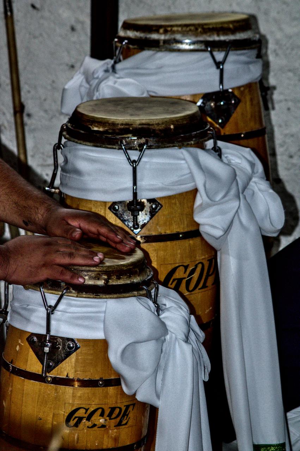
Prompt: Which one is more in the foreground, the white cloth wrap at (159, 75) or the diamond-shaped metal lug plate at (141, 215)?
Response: The diamond-shaped metal lug plate

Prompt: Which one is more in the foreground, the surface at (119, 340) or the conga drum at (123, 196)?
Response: The surface at (119, 340)

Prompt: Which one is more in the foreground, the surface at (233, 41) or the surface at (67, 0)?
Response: The surface at (233, 41)

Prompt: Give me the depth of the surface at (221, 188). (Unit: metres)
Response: 1.82 m

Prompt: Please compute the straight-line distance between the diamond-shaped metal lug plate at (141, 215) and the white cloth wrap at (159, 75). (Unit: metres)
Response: 0.45 m

